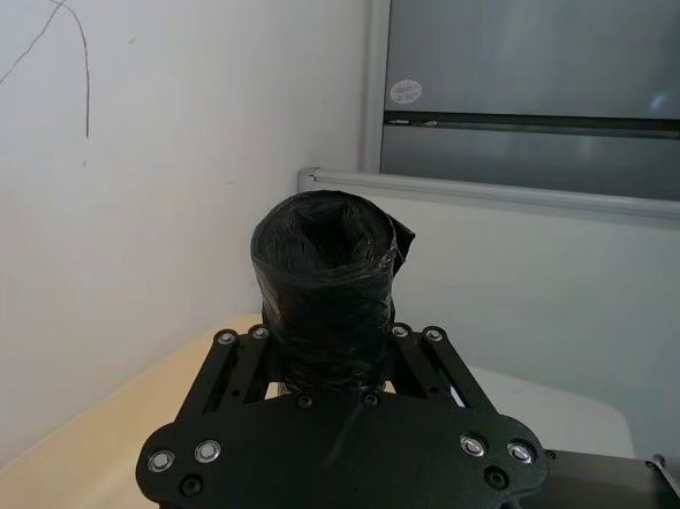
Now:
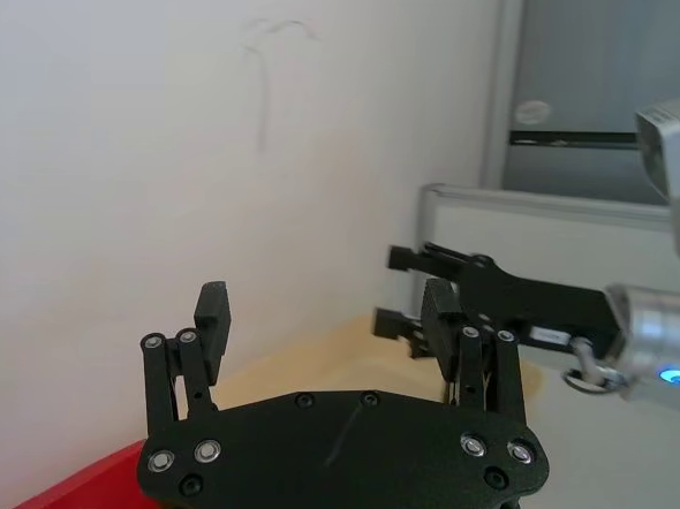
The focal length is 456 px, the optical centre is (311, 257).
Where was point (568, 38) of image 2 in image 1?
[436, 17]
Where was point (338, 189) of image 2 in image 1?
[197, 177]
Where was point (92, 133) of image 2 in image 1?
out of view
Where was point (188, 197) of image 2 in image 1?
out of view
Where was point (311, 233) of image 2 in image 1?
[167, 230]
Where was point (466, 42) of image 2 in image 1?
[336, 13]
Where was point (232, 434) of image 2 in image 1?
on the gripper
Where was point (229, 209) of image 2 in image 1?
[47, 208]
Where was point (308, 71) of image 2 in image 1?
[144, 33]
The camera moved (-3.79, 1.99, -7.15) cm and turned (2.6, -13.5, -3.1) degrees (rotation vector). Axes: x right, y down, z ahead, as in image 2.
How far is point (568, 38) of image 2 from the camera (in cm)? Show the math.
Match in image 1: (436, 17)
Lens distortion: small
Without the rotation = (436, 17) rotated by (-2.6, 13.5, 3.1) degrees = (571, 31)
Shift in y = 31 - 38 = -7 px, too small to triangulate
Depth by eye ≈ 92.9 cm
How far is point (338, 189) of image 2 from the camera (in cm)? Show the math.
Match in image 1: (197, 177)
Lens distortion: small
Without the rotation = (197, 177) rotated by (-2.6, 13.5, 3.1) degrees = (311, 197)
Shift in x = 311 - 338 = -27 px
Pixels from centre = 311 - 311 = 0 px
Depth = (focal length * move right - pixels from centre * move ahead) / shift = (456 * (-3.79) - 0 * (-7.15)) / (-27) = (-1728.24 - 0) / (-27) = -1728.24 / (-27) = 64.0 cm
